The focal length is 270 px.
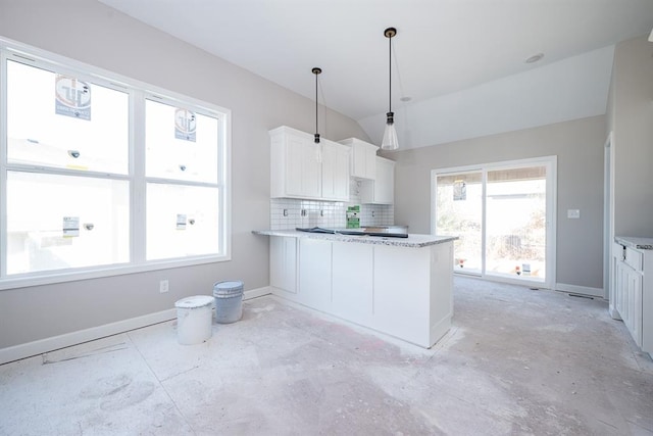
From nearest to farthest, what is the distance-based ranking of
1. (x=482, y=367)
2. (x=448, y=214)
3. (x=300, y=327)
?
(x=482, y=367)
(x=300, y=327)
(x=448, y=214)

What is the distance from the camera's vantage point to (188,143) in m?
3.24

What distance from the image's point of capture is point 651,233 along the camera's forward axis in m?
2.76

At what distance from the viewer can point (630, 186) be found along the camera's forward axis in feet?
9.31

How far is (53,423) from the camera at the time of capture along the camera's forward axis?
4.93 ft

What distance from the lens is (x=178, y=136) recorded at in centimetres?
315

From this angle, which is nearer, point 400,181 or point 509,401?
point 509,401

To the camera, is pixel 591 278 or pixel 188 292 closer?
pixel 188 292

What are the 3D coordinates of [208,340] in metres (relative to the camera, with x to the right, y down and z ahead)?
(-1.09, 1.14, 2.48)

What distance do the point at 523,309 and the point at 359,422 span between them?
287cm

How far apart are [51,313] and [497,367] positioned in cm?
369

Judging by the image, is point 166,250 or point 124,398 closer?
point 124,398

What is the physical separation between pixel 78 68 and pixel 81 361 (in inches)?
99.4

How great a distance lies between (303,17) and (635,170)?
3.79m

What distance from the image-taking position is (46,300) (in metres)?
2.27

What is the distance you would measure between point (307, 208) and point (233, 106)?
6.08 feet

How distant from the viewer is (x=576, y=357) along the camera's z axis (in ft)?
7.18

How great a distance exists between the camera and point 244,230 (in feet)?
12.0

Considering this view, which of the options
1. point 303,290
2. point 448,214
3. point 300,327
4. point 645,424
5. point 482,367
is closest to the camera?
point 645,424

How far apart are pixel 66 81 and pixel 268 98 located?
2.17 m

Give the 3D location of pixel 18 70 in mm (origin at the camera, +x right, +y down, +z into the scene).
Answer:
(-2563, -1224, 2229)

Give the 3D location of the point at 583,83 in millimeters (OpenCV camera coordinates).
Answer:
(3361, -1764, 3504)

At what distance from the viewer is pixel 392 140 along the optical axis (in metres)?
2.75
